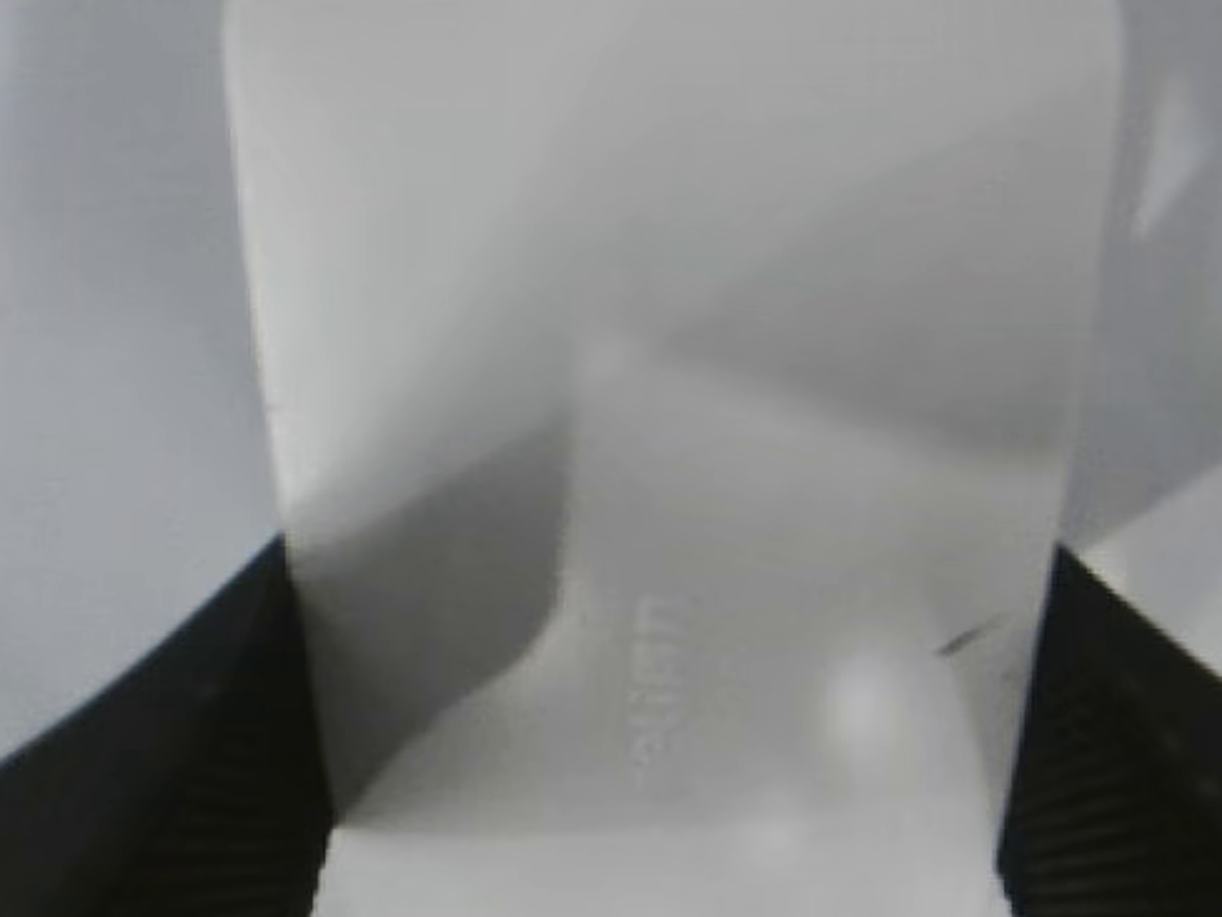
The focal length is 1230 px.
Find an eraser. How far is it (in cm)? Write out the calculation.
Location: (667, 289)
Edge pixels: (266, 407), (1067, 407)
Apparent size = 1067 - 266 = 801 px
Actual size ~ 6.4 cm
Depth = focal length * actual size / apparent size = 1230 * 6.4 / 801 = 9.8 cm
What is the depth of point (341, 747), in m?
0.11
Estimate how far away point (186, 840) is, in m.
0.08
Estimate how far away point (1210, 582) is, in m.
0.12
